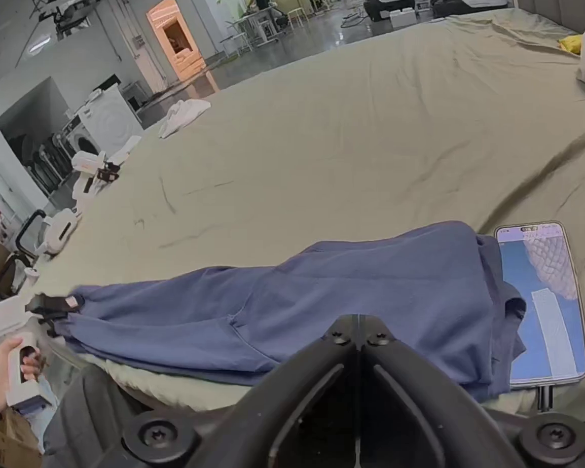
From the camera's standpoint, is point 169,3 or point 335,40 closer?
point 335,40

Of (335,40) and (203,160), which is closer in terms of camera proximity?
(203,160)

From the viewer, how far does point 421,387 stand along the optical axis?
0.213ft

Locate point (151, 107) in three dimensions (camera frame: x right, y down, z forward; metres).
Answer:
(-3.417, -2.732, 5.862)

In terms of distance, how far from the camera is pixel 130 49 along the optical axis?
225.15 inches

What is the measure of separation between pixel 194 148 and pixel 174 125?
13.58 inches

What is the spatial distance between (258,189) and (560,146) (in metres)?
0.460

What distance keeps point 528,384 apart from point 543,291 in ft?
0.267

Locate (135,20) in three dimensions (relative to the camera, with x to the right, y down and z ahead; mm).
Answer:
(-4494, -5131, 5484)

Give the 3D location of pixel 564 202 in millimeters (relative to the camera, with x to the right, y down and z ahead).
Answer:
(280, -23, 205)

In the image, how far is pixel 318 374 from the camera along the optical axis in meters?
0.077

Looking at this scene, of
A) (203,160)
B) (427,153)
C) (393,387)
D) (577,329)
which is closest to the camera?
(393,387)

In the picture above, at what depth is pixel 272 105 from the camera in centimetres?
73.3

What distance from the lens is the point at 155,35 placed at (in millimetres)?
5781

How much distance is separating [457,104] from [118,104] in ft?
10.121

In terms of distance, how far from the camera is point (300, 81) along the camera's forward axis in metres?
0.790

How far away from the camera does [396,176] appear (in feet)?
1.151

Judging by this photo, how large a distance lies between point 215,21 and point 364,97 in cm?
715.8

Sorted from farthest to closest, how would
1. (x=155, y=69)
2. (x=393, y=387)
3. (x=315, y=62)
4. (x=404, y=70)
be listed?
(x=155, y=69)
(x=315, y=62)
(x=404, y=70)
(x=393, y=387)

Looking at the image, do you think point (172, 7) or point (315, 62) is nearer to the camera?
point (315, 62)

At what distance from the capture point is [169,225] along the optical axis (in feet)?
1.769

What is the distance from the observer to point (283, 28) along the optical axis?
5437 millimetres

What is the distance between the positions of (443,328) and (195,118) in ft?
3.586
